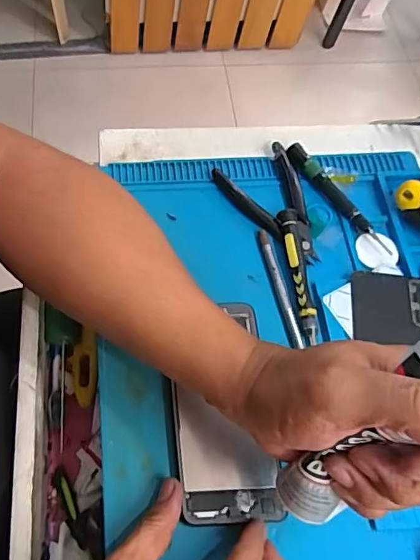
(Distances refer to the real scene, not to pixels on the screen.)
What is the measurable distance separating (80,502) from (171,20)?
1565 millimetres

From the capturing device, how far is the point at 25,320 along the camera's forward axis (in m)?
0.41

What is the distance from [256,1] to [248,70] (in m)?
0.23

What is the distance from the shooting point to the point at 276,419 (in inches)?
10.17

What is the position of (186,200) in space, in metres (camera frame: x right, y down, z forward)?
(-0.026, -0.075, 0.466)

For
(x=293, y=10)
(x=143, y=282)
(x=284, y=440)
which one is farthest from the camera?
(x=293, y=10)

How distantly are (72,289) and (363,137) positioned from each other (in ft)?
1.17

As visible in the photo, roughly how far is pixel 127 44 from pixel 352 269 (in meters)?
1.56

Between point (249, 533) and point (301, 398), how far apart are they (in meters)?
0.14

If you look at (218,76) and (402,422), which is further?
(218,76)

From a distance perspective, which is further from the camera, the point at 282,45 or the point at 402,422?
the point at 282,45

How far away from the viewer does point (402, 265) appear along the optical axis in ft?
1.53

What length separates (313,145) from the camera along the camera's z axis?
0.51 meters

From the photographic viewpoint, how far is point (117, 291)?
0.989 feet

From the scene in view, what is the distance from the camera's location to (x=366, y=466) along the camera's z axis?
26.3 cm

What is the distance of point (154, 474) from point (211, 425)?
3.15 inches

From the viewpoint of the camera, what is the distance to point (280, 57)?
1740mm

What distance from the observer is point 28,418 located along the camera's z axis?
375mm

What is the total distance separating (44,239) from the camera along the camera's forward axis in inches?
12.22

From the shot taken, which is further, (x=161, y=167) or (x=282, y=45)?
(x=282, y=45)

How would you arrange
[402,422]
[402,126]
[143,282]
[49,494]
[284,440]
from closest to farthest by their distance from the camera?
[402,422], [284,440], [143,282], [49,494], [402,126]

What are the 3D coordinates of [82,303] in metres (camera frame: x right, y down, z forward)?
(-0.085, 0.015, 0.312)

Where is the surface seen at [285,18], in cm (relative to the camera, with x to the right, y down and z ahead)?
(22.9, -86.0, 169.2)
